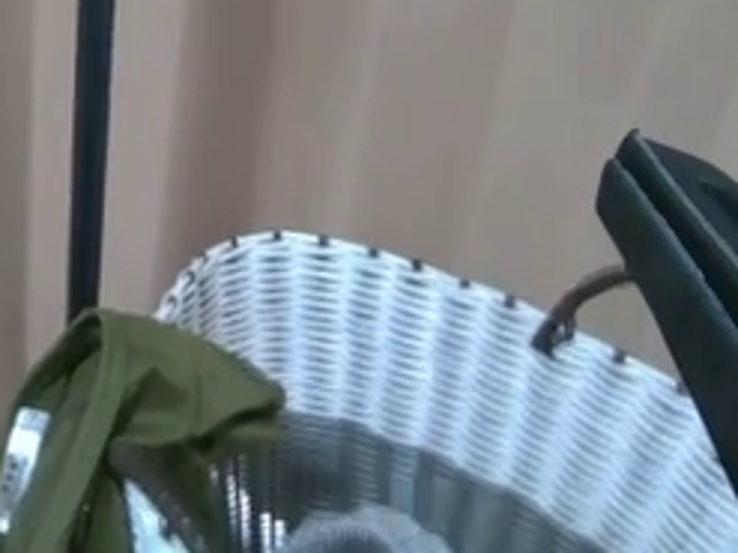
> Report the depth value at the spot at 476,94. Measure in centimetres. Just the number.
81
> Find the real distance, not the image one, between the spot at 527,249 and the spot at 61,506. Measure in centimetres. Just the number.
56
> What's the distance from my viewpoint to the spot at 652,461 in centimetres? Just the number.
64
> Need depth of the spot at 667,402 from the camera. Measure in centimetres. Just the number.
62
